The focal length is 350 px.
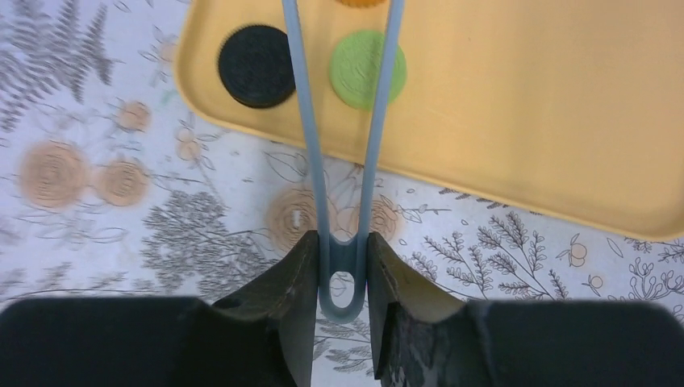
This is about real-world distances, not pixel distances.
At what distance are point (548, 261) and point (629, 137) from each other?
0.288 ft

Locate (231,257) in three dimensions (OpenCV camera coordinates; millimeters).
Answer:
(-65, 34, 198)

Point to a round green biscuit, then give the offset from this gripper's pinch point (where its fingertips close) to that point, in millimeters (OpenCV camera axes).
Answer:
(366, 68), offset (13, -91, 47)

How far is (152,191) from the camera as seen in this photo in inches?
7.89

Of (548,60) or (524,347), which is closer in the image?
(524,347)

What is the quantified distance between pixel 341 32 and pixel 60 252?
0.677 feet

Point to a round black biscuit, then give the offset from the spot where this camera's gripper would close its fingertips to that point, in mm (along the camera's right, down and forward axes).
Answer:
(256,66), offset (-48, -90, 41)

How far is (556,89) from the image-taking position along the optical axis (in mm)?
205

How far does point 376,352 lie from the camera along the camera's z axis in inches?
4.24

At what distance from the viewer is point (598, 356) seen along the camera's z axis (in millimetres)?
30

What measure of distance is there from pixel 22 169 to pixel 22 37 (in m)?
0.079

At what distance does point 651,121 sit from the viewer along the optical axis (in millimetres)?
204

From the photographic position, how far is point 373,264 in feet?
0.374

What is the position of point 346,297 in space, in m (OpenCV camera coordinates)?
(0.001, 0.057, 0.198)

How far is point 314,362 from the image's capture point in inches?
7.66

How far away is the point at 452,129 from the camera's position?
0.664ft

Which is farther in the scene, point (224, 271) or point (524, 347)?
point (224, 271)

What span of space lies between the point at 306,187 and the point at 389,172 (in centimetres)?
4.9
